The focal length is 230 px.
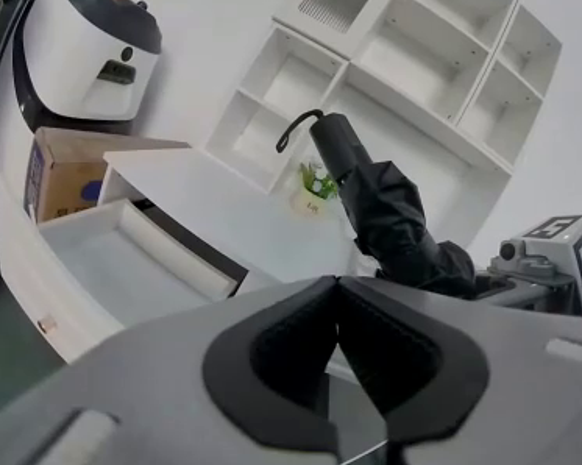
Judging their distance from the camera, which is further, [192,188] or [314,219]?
[314,219]

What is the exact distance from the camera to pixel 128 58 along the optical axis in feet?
2.059

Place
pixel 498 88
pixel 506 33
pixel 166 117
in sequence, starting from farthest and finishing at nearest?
1. pixel 166 117
2. pixel 498 88
3. pixel 506 33

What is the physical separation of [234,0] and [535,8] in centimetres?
158.0

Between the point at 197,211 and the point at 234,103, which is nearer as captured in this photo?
the point at 197,211

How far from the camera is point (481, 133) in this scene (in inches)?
29.44

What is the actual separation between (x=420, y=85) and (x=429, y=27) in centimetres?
24.7

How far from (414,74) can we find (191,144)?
106.0 cm

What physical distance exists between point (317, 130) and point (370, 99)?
33.10 inches

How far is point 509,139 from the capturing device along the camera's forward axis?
2.027 ft

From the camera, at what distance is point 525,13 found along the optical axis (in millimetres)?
348

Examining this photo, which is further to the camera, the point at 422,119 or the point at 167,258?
the point at 422,119

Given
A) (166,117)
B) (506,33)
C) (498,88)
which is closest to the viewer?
(506,33)

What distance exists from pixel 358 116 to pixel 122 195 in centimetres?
85.5

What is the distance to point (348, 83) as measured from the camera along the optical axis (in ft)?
2.627

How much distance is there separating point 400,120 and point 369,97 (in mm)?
167

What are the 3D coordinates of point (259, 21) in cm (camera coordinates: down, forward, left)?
(-90.2, 77.3, 18.4)

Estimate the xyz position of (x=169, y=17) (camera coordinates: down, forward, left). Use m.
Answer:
(-1.023, 0.848, 0.697)

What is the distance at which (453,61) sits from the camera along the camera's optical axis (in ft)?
2.086

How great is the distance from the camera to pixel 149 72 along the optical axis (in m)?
0.769

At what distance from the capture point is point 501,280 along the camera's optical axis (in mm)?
171

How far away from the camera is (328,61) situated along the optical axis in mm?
638

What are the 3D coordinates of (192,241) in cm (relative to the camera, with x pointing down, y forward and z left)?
(3.3, 71.4, 29.2)
